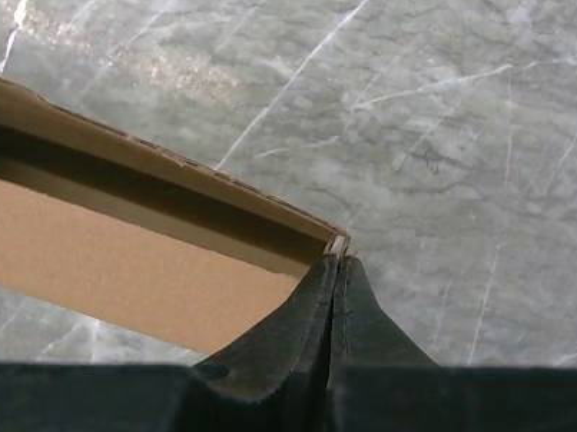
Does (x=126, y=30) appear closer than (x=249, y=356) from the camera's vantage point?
No

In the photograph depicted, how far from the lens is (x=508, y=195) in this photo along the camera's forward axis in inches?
11.99

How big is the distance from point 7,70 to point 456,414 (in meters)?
0.328

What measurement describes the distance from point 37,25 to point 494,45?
0.803 ft

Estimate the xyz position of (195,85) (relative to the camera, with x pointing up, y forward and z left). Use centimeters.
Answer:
(7.0, 30.6, 4.9)

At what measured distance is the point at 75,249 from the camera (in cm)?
16.5

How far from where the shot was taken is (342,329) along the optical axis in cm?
9.4

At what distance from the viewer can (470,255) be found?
30.6 cm

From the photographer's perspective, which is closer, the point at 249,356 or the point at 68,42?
the point at 249,356

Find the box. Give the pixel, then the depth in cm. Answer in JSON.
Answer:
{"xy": [76, 249], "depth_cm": 16.5}

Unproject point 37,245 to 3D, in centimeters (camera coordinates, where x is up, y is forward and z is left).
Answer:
(-0.8, 16.6, 6.9)

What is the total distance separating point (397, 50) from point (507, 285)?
0.145 m

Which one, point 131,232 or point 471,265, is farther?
point 471,265

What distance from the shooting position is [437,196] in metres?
0.305

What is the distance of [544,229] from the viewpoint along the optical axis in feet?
1.001

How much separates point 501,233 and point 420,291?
0.056 m

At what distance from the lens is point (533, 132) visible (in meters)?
0.303

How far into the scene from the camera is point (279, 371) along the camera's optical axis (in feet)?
0.253
